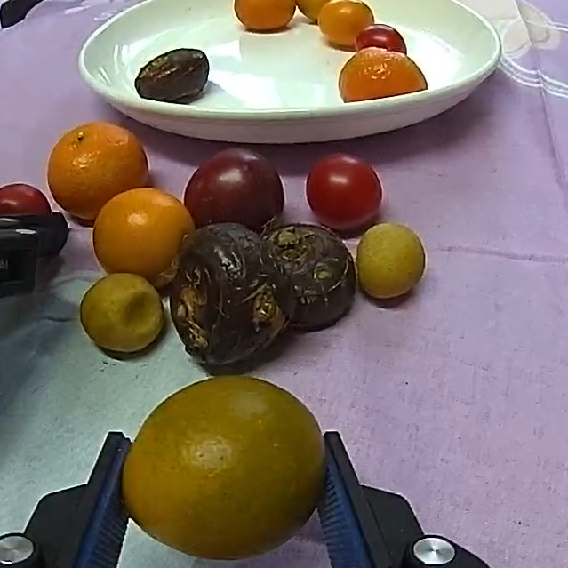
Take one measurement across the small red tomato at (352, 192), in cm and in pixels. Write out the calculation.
True size ~ 3.0 cm
Endpoints: (306, 192), (381, 192)
Size in the image = 381 - 306 = 75 px
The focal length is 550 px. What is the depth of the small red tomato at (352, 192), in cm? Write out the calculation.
Depth = focal length * true size / size in the image = 550 * 3.0 / 75 = 22.0 cm
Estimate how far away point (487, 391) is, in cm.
16.0
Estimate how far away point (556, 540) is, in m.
0.124
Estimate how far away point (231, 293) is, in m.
0.159
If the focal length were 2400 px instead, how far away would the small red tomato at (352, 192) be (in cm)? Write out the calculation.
Depth = focal length * true size / size in the image = 2400 * 3.0 / 75 = 96.0 cm
